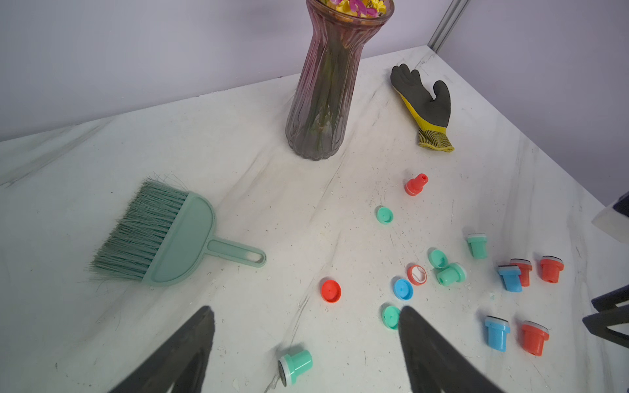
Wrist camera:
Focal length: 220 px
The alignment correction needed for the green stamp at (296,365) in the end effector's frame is 0.6 inches left and 6.8 inches down.
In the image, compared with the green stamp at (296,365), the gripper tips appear higher.
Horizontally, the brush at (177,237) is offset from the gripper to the left.
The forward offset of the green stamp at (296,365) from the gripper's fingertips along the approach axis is 2.8 inches.
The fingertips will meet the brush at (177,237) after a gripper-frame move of 6.8 inches left, 3.6 inches down and 6.7 inches forward.
